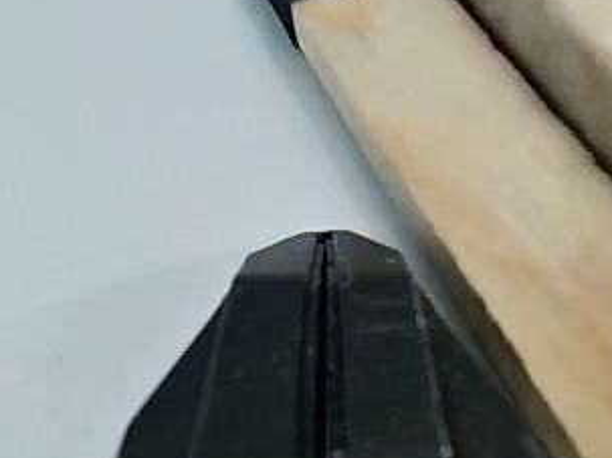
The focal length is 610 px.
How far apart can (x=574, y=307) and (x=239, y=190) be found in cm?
6.0

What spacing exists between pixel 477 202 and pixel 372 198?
0.94 inches

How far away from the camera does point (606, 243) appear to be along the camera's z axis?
0.080 meters

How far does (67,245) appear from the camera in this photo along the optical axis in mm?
110

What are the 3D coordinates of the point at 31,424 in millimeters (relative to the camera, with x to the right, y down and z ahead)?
(-43, 30, 97)

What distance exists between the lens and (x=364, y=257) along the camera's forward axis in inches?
3.30

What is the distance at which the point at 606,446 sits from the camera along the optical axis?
0.070 m

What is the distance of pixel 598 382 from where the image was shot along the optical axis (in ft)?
0.239

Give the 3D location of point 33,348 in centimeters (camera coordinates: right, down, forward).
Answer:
(-4.5, 2.0, 10.3)

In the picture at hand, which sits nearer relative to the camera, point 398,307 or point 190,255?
point 398,307

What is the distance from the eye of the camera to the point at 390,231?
0.337ft

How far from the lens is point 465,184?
0.088m

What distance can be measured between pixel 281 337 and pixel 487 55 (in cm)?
6.0

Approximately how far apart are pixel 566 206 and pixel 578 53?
0.022 meters

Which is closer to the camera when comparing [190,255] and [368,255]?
[368,255]

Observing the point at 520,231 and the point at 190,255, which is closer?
the point at 520,231

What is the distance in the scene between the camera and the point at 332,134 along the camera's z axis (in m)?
0.114

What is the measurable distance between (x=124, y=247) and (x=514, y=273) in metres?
0.066

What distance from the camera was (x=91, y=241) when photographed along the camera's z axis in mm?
110

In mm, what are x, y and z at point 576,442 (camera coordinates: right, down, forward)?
(31, 24, 70)

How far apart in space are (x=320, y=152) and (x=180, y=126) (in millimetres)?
28
